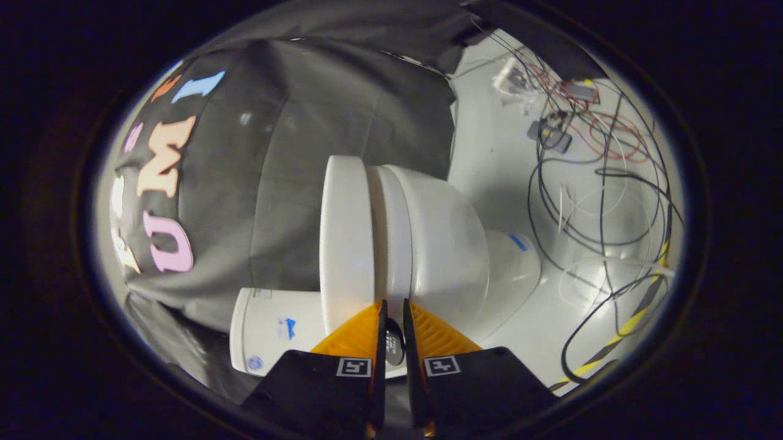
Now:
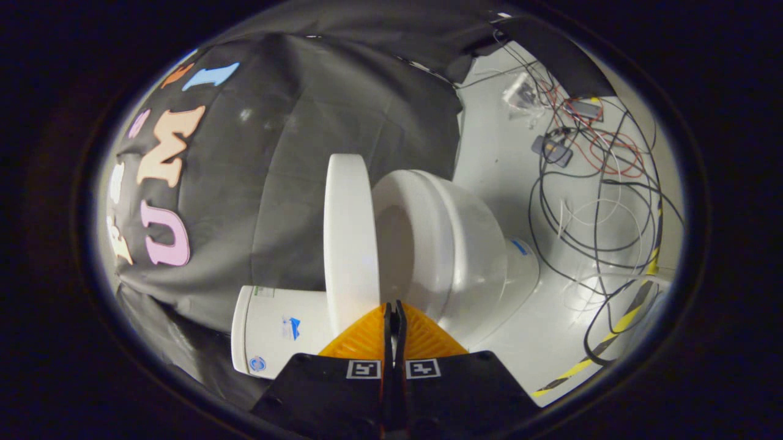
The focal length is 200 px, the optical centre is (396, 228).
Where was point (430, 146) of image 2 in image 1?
[423, 140]
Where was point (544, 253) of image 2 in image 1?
[546, 248]
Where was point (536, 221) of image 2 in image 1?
[536, 213]
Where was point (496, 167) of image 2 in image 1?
[492, 157]
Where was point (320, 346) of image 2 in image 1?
[313, 344]
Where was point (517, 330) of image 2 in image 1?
[519, 331]
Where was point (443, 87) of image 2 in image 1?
[434, 79]
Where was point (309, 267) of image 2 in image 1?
[307, 268]
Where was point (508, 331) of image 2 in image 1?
[511, 330]
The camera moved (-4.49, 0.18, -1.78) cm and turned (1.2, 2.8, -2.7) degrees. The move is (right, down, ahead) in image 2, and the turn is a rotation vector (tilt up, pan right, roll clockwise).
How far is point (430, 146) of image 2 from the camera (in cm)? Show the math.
In image 1: (423, 140)
Lens distortion: too large to triangulate
Depth ≈ 70.5 cm
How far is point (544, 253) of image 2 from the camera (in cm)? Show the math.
In image 1: (546, 248)
Lens distortion: too large to triangulate
Depth ≈ 37.5 cm
